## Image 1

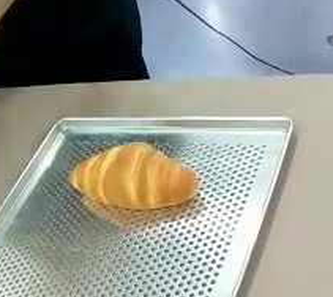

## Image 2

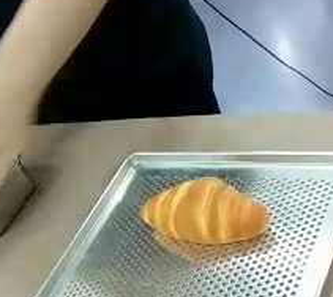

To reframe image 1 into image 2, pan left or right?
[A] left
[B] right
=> A
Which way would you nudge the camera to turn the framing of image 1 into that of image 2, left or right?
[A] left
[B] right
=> A
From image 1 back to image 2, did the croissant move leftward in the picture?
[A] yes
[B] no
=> B
